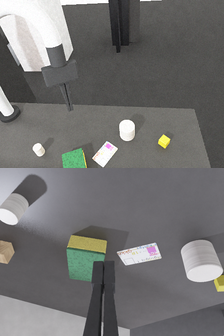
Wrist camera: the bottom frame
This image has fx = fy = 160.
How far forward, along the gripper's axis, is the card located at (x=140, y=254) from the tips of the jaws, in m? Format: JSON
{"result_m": 0.146}
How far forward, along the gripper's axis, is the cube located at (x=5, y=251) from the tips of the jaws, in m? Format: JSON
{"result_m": 0.144}
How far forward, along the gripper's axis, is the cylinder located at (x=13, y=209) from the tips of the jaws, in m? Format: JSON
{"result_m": 0.113}
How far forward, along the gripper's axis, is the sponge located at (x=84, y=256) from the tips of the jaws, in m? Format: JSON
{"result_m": 0.114}
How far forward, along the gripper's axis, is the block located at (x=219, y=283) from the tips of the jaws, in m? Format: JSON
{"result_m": 0.116}
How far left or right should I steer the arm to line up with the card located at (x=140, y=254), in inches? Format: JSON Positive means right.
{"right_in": 2.8}
